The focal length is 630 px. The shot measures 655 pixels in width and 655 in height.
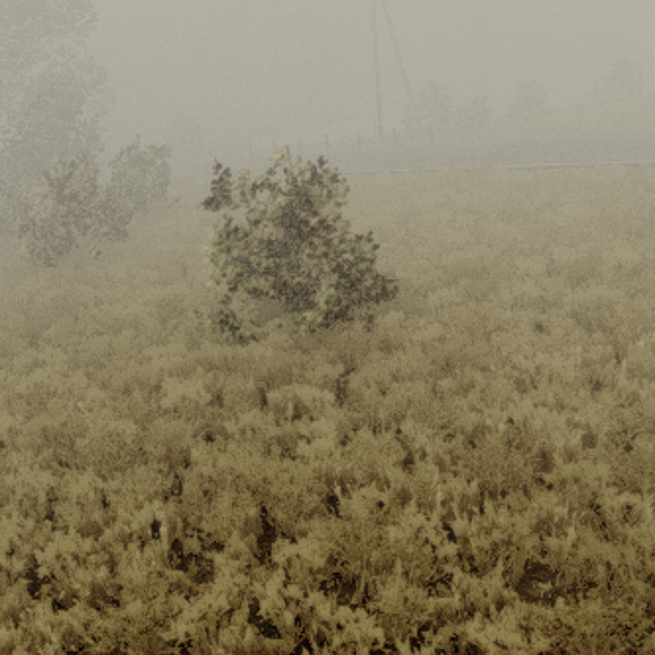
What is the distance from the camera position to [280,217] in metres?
9.62

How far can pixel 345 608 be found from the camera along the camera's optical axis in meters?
4.47

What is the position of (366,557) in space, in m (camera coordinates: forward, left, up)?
(5.43, -0.28, -1.89)

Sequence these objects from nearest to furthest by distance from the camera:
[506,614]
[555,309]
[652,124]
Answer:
[506,614] → [555,309] → [652,124]

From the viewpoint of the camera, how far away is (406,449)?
7168 millimetres

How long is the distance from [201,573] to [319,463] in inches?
62.3

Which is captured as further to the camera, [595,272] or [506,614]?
[595,272]

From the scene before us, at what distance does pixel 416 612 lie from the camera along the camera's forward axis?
4.73 meters

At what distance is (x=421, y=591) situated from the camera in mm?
4866

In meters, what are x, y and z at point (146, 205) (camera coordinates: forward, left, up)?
(24.75, 7.48, 5.02)

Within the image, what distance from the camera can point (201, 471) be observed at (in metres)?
6.29

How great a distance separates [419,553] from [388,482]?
1195 mm

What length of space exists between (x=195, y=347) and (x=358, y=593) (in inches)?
227

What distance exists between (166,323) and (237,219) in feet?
32.3

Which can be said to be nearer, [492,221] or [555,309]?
[555,309]

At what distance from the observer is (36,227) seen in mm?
16905

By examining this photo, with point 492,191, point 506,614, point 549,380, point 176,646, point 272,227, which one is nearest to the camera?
point 176,646

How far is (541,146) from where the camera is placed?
25.1 m

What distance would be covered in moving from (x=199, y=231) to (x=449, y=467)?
48.3ft

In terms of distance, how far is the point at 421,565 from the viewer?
17.4 feet

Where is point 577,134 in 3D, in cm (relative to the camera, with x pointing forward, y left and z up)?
(2730, -992, 795)

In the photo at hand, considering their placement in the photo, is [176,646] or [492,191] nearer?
[176,646]

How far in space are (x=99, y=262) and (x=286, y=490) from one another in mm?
11731
